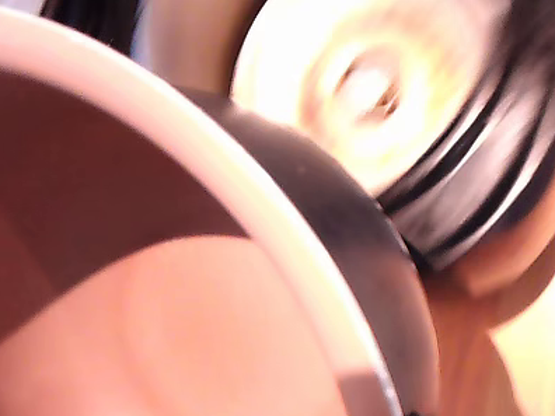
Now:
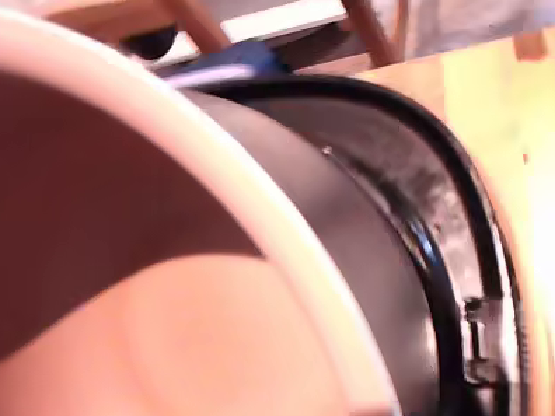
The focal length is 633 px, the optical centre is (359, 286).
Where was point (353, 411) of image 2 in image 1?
moved
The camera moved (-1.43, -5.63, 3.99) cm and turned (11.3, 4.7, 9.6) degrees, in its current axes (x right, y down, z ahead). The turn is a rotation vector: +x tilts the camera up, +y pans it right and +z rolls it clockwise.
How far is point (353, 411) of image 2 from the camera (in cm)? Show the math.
In image 1: it moved, so can't triangulate
Estimated depth ≈ 10.1 cm
